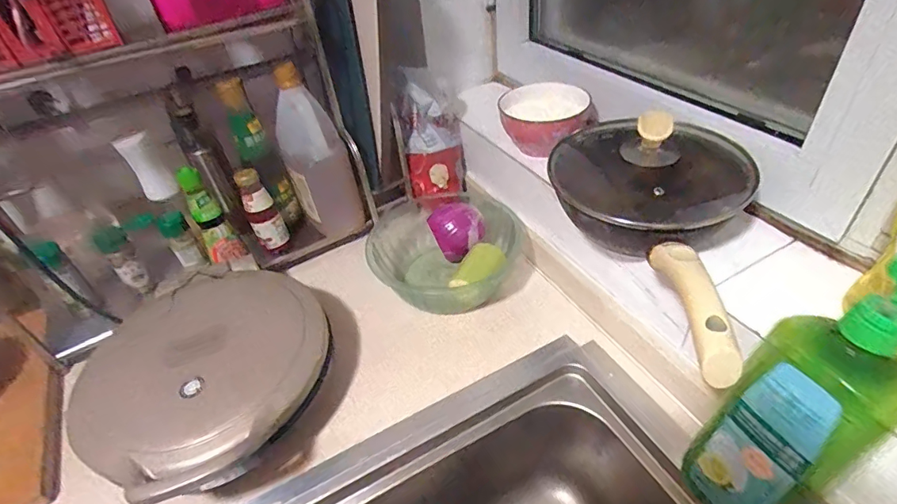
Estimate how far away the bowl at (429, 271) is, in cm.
73.6
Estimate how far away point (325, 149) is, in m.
0.715
